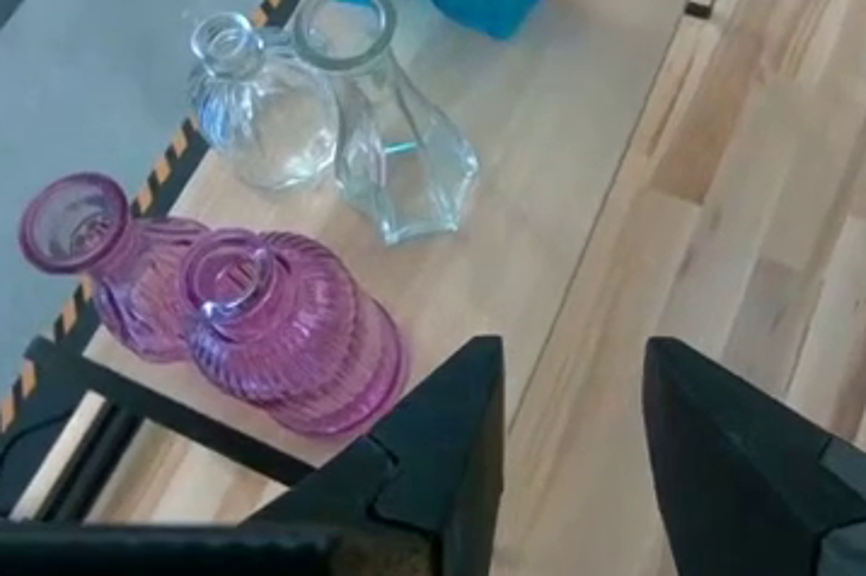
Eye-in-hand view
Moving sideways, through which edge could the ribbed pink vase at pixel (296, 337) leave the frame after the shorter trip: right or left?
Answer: left
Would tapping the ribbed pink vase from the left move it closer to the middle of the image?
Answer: yes
